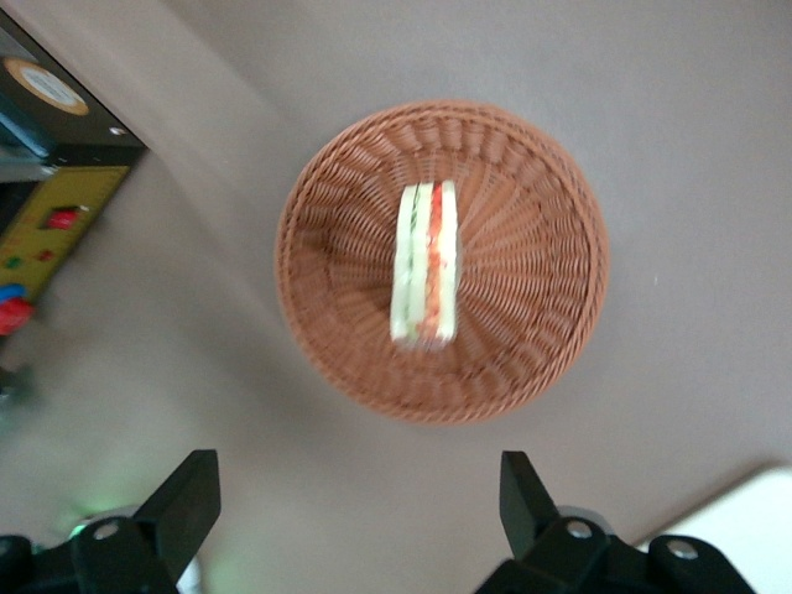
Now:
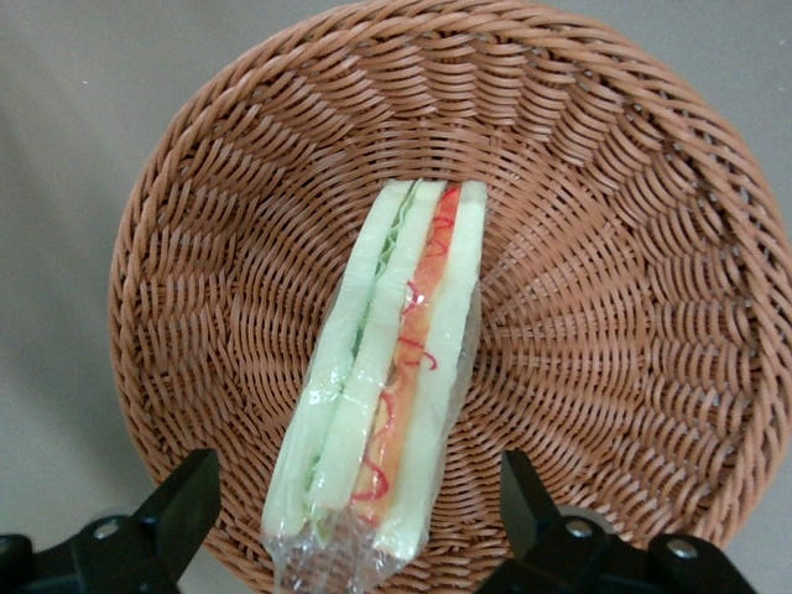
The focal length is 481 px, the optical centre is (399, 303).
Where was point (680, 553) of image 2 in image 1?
on the gripper
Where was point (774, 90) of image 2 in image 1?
[581, 111]
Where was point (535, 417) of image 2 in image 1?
[499, 292]
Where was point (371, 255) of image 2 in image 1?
[406, 224]
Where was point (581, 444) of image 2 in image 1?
[525, 303]
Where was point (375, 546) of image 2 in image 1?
[436, 336]
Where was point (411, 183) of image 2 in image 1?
[416, 186]
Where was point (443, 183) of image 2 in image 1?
[432, 184]
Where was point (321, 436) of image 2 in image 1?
[406, 299]
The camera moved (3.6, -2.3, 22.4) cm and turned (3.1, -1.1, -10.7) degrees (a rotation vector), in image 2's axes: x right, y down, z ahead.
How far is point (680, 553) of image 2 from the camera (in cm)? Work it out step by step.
Same point in image 1: it moves with the camera, so can't triangulate
Estimated depth ≈ 9.3 cm
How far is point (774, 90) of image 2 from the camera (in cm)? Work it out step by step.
Same point in image 1: (581, 111)
Lens distortion: small
Corrected for the turn = (581, 111) rotated by (-3.1, 1.1, 10.7) degrees = (618, 176)
Shift in x = 618 - 774 = -156 px
Pixels from centre = 618 - 399 = 219 px
Depth = (focal length * move right - pixels from centre * move ahead) / shift = (481 * 3.6 - 219 * 22.4) / (-156) = (1731.6 - 4905.6) / (-156) = -3174 / (-156) = 20.3 cm
